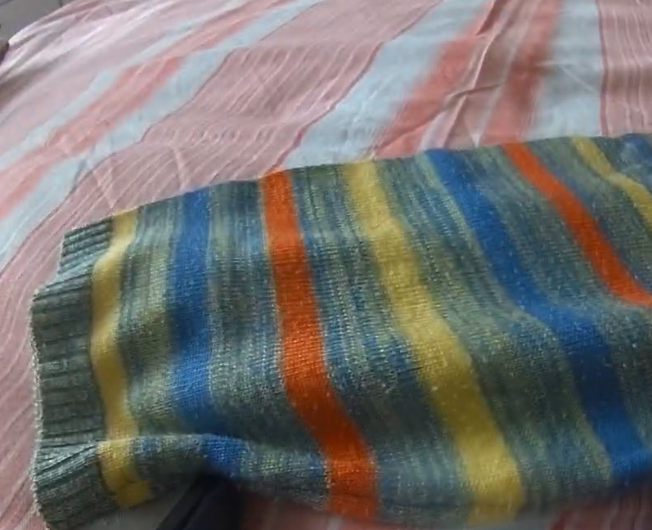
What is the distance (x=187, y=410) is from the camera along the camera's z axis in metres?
0.098

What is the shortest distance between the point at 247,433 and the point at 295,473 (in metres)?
0.013

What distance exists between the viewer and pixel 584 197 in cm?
13.0

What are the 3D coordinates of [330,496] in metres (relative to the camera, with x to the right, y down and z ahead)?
(-0.001, 0.042, 0.086)

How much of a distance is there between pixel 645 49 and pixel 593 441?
0.880 feet

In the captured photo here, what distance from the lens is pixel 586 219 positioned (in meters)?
0.123

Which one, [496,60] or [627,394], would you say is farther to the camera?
[496,60]

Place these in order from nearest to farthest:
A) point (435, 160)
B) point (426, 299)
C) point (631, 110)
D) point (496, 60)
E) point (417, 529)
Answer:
point (417, 529) → point (426, 299) → point (435, 160) → point (631, 110) → point (496, 60)

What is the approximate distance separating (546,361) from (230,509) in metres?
0.068

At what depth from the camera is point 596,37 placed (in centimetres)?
25.1

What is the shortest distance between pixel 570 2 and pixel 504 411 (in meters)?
0.354

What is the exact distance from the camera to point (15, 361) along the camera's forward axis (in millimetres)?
128

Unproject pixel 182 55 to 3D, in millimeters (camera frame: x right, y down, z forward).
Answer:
(-94, -130, 287)

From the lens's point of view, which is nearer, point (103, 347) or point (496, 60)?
point (103, 347)

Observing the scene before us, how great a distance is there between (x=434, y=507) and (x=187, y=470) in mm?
49

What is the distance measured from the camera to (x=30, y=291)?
0.489ft

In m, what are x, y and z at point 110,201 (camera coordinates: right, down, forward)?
(-0.080, -0.025, 0.175)

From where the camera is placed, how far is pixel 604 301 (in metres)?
0.098

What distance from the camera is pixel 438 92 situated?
19.6cm

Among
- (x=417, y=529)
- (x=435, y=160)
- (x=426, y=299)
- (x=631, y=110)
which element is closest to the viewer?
(x=417, y=529)

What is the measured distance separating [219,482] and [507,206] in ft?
0.323

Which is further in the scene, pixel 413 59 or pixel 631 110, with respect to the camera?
pixel 413 59

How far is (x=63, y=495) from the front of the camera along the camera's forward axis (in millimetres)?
92
